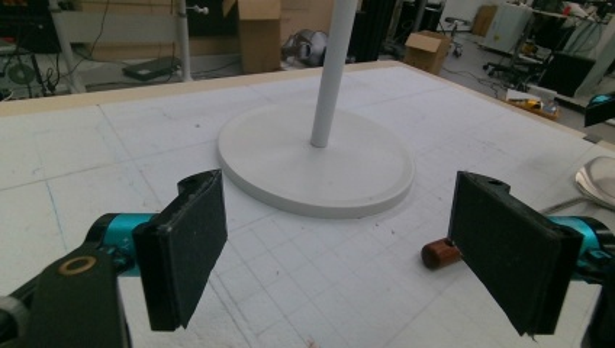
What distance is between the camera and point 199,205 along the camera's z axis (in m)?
0.081

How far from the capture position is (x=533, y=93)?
9.174ft

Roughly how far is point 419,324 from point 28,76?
179.2cm

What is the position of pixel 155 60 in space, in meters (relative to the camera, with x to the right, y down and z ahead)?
(-1.111, -0.834, 2.291)

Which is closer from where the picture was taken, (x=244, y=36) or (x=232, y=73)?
(x=244, y=36)

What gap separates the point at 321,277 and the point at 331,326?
3.5 centimetres

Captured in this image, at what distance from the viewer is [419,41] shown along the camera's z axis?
2779 mm

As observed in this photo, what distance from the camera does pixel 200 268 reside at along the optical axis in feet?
0.265

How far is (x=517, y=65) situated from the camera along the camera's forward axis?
140.91 inches

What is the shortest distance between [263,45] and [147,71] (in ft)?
2.654

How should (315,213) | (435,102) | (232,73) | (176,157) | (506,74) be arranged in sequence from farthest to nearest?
(506,74) > (232,73) > (435,102) > (176,157) > (315,213)

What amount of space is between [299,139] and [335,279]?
0.560 ft

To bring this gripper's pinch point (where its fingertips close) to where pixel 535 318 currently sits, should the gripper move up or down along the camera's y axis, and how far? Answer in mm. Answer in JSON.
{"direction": "down", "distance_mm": 23}

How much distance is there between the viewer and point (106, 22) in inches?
65.72

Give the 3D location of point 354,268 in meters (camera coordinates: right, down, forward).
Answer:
(0.034, 0.068, 0.225)

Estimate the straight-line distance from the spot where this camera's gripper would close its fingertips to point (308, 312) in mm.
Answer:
112

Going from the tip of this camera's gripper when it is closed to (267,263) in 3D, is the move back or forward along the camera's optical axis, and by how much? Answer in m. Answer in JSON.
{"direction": "forward", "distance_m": 0.106}

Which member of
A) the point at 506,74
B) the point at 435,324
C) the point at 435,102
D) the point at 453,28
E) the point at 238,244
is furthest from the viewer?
the point at 453,28

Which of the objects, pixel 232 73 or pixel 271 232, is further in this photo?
pixel 232 73

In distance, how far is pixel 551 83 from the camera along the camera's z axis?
298.1 centimetres

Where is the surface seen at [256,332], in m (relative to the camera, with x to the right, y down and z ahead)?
(-0.030, 0.091, 0.179)

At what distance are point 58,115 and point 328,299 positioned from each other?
348mm

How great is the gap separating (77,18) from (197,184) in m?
2.048

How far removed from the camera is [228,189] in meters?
0.279

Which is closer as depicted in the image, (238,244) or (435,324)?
(435,324)

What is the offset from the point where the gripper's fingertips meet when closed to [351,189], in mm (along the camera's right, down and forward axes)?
(30, 6, 172)

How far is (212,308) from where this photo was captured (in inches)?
7.36
